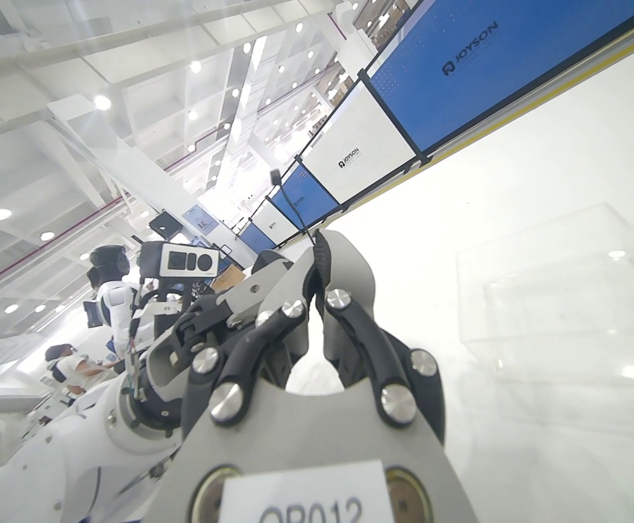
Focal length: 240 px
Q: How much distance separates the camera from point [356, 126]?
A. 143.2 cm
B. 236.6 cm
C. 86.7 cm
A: B
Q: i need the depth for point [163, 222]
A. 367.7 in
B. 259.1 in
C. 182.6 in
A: C
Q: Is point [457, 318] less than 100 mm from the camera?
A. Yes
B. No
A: B
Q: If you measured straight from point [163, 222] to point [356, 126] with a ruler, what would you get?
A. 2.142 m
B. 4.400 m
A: B
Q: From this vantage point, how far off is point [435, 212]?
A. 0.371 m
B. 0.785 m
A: A
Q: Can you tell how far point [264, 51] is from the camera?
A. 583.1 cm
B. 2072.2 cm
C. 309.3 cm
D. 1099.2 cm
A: A
